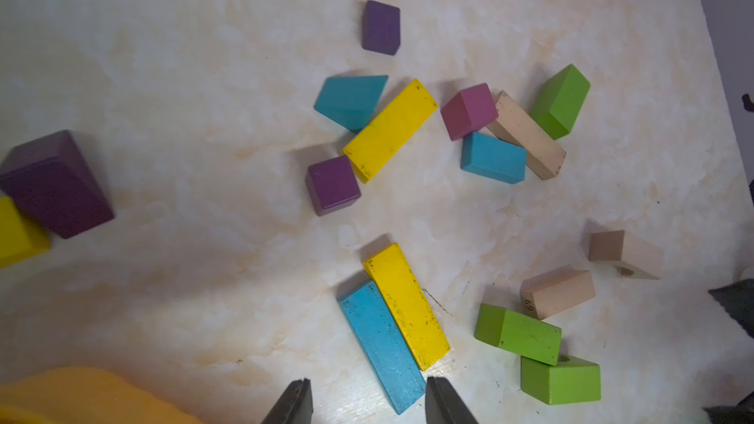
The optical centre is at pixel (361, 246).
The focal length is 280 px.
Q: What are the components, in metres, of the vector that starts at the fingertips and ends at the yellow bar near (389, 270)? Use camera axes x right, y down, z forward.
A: [0.017, -0.028, 0.116]
